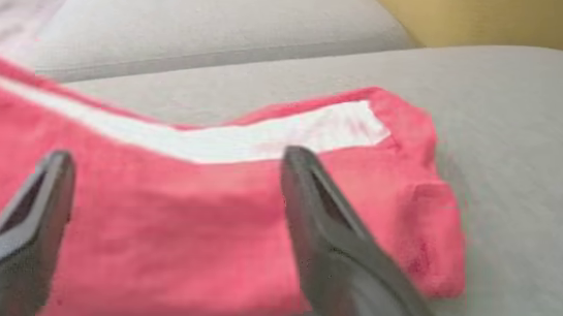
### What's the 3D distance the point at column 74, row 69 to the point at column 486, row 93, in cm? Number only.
46.5

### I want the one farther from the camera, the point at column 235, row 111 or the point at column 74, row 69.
point at column 74, row 69

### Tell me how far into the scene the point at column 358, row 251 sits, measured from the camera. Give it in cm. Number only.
8.4

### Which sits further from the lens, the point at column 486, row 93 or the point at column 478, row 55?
point at column 478, row 55

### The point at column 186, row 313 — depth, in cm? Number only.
19.8

